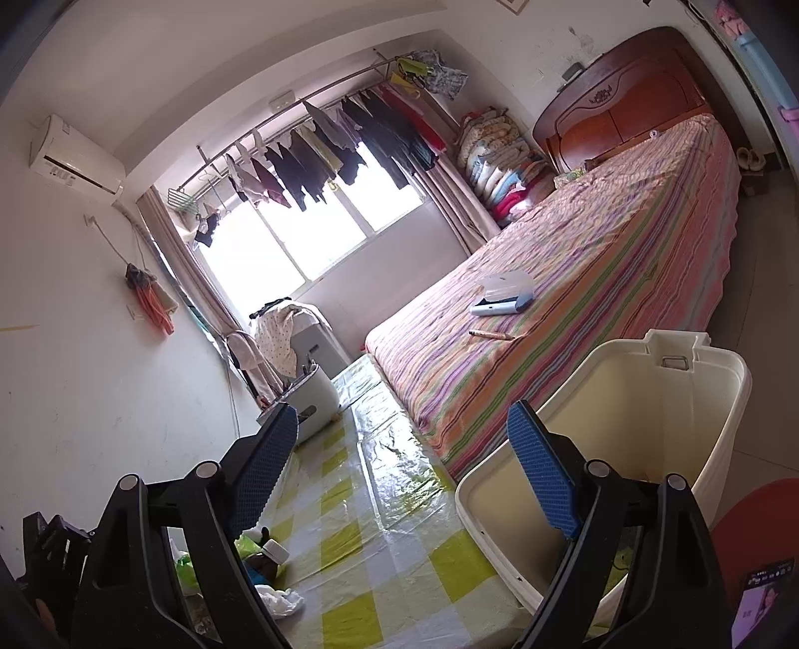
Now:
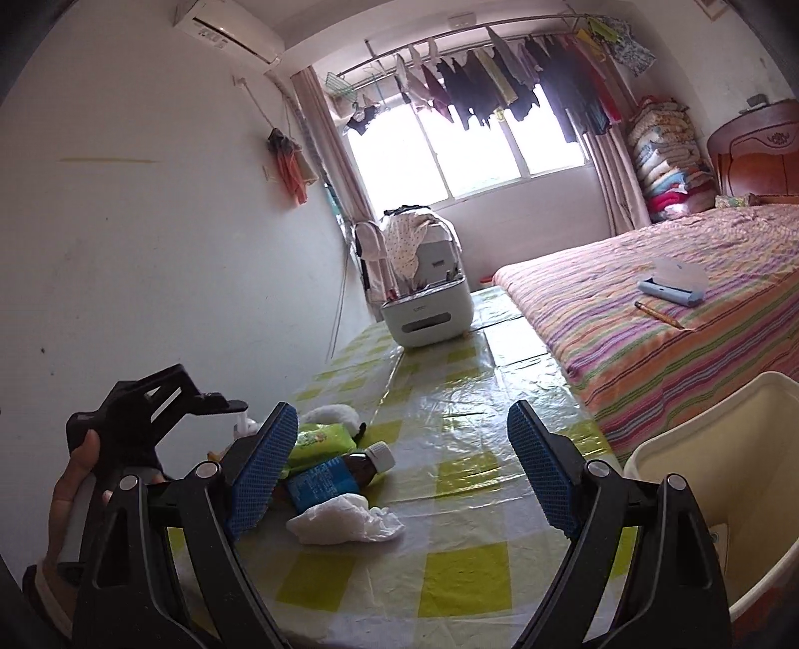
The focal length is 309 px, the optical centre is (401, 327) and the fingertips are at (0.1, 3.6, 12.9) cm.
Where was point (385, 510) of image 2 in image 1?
[289, 591]
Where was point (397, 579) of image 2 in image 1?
[307, 638]
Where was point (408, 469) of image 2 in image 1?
[300, 555]
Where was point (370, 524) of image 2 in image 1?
[275, 603]
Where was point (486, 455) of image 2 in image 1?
[352, 525]
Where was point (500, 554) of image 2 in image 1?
[368, 601]
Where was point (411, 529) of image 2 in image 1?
[308, 599]
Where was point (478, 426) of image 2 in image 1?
[346, 501]
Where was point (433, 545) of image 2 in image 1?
[324, 607]
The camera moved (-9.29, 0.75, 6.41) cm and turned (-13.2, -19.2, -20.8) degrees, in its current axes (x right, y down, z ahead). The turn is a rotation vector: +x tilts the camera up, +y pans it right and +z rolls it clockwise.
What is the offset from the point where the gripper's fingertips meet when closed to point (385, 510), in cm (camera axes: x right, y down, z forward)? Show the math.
Same point in image 1: (289, 591)
Lens distortion: too large to triangulate
Depth by eye ~ 22.9 cm
Right of the camera ~ -1.4 cm
Down from the camera ~ 15.7 cm
Offset = (right, down, depth) - fingertips = (-1.4, 15.7, 22.9) - (0.1, 3.6, 12.9) = (-1.5, 12.1, 10.0) cm
Is that point where the fingertips would close? no
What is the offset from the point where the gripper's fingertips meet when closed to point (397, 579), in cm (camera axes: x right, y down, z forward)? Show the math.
Same point in image 1: (307, 638)
Lens distortion: too large to triangulate
Depth by eye ~ 15.7 cm
Right of the camera ~ -0.3 cm
Down from the camera ~ 17.1 cm
Offset = (right, down, depth) - fingertips = (-0.3, 17.1, 15.7) - (0.1, 3.6, 12.9) = (-0.4, 13.5, 2.8) cm
Is that point where the fingertips would close? no
